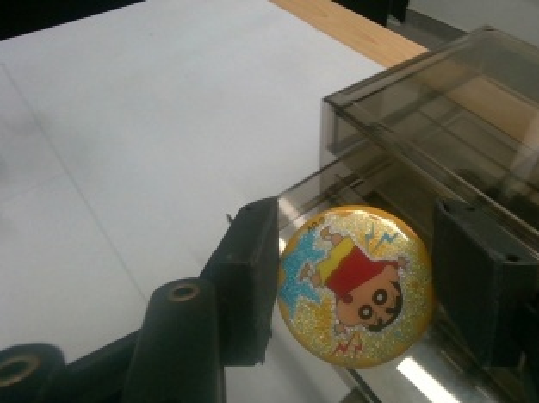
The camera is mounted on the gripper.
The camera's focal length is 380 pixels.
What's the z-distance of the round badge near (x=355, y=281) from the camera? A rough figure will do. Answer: Approximately 8 cm.
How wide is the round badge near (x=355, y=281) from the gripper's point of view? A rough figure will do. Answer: Approximately 3 cm.
